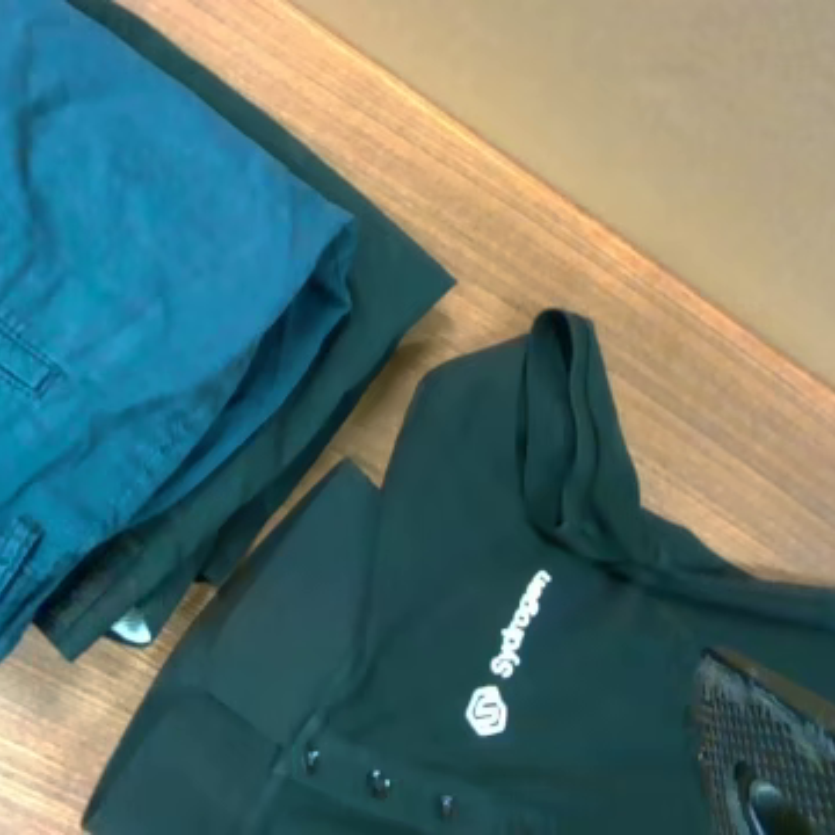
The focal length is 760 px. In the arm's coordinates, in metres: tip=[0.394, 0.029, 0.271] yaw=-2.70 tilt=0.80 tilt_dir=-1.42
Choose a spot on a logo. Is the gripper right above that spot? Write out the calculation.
Logo: pixel (485, 715)
Where the gripper would land: (152, 657)
Error right in the picture ≈ 0.172 m
Error up in the picture ≈ -0.027 m
Picture right, in the arm's axes = (cos(yaw), sin(yaw)) = (cos(-2.70), sin(-2.70)) = (-0.904, -0.427)
Picture up, in the arm's axes = (-sin(yaw), cos(yaw)) = (0.427, -0.904)
Move = error right · picture right + error up · picture up = 0.172 · (-0.904, -0.427) + (-0.027) · (0.427, -0.904) = (-0.167, -0.049) m
New position = tip + move = (0.394, 0.029) + (-0.167, -0.049) = (0.227, -0.020) m
Distance to move = √((-0.167)² + (-0.049)²) = 0.174 m
Lined up (within 0.02 m)? 0.174 ≥ 0.02, so no
